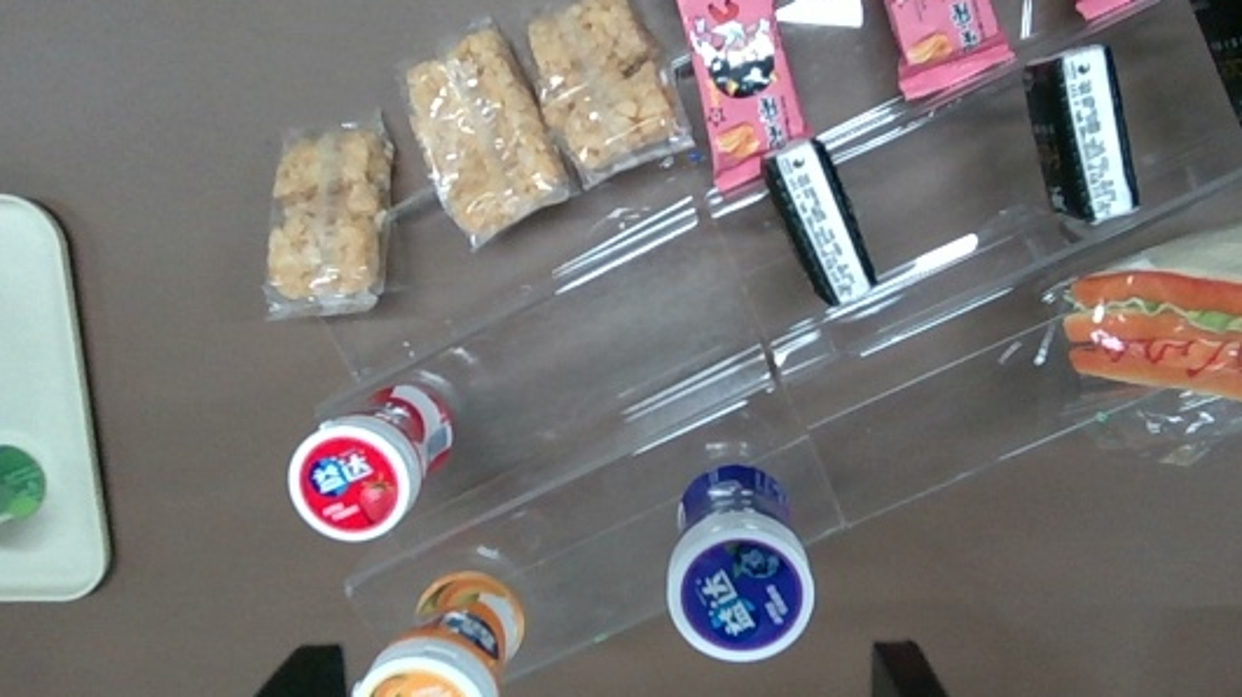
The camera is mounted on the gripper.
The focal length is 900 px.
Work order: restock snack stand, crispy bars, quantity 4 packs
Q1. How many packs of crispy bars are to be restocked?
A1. The work order calls for 4 packs of crispy bars.

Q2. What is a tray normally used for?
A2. Holding or carrying items.

Q3. For my lab report, what is the width of the blue-lidded bottle @ (740, 578)? (in mm)
A3. 52 mm

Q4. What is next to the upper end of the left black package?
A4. A pink packet is next to it.

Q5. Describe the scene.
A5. Packaged snacks and small round-lidded bottles are arranged on and around a clear plastic tiered stand on a brownish-grey surface. There are crispy-looking bars in clear wrappers, pink packets, black packages with white labels and a wrapped sandwich-like item. Part of a pale tray with something green on it shows at the left edge.

